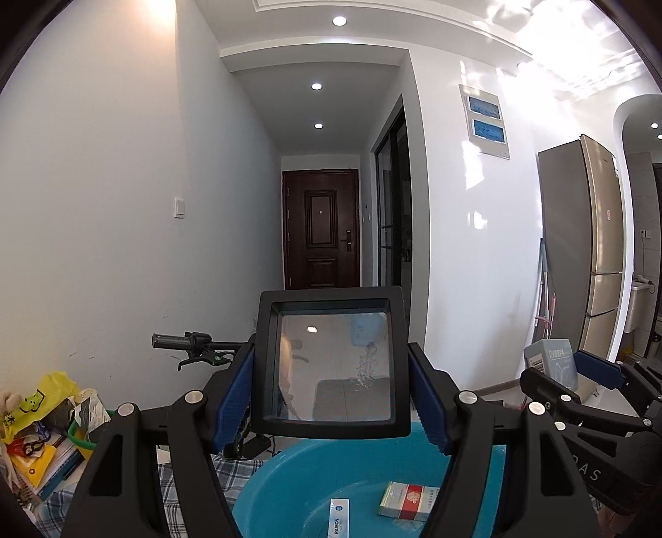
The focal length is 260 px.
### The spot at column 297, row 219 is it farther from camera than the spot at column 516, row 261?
Yes

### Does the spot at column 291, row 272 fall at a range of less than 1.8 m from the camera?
No

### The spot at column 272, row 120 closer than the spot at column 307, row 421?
No

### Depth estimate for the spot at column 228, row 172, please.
Approx. 1.60 m

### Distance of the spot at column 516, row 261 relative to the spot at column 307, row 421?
Approx. 1.74 m

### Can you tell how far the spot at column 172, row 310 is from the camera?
Approx. 0.98 m

